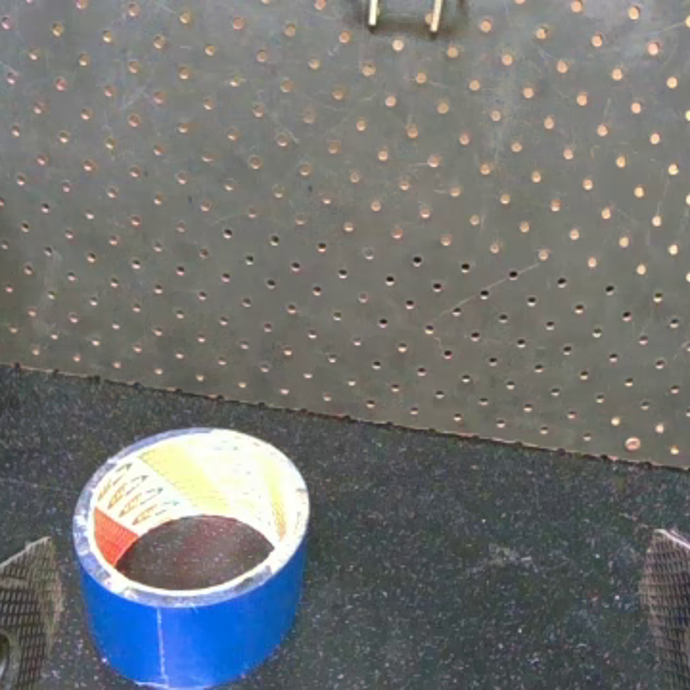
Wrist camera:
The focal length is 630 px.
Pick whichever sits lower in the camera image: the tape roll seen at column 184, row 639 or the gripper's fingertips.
the tape roll seen at column 184, row 639
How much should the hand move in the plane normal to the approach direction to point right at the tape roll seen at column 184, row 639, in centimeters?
5.8 cm left / 11.2 cm down
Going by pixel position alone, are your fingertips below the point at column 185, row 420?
yes
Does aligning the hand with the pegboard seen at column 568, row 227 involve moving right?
yes
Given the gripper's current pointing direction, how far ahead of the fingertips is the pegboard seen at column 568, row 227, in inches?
9.4 in
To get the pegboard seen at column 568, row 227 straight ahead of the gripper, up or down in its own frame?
down
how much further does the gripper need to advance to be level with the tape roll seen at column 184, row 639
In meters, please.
0.066 m
